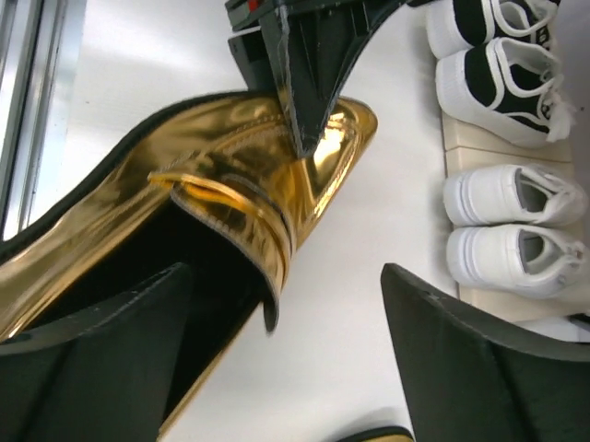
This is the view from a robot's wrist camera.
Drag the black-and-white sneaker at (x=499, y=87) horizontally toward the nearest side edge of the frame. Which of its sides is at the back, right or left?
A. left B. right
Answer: A
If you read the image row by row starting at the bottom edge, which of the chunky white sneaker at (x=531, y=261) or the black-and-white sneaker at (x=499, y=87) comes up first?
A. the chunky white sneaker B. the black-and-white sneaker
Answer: A
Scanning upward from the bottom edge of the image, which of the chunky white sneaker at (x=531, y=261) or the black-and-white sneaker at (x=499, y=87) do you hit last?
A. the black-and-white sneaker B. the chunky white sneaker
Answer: A
